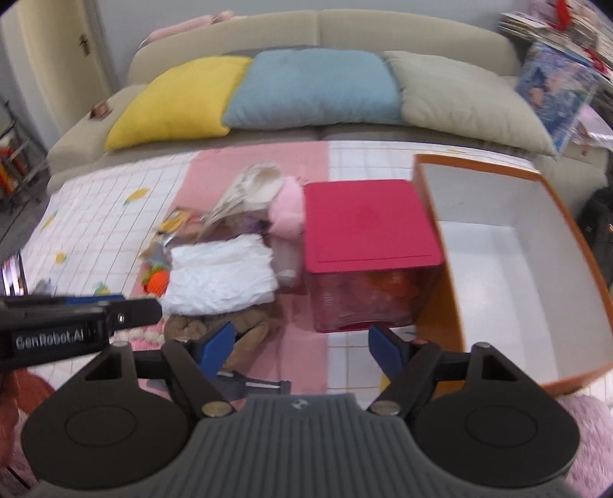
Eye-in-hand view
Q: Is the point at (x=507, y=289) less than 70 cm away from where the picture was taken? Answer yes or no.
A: yes
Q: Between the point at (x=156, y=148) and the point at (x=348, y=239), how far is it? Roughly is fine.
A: approx. 66 cm
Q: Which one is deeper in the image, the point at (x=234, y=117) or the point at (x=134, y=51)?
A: the point at (x=134, y=51)
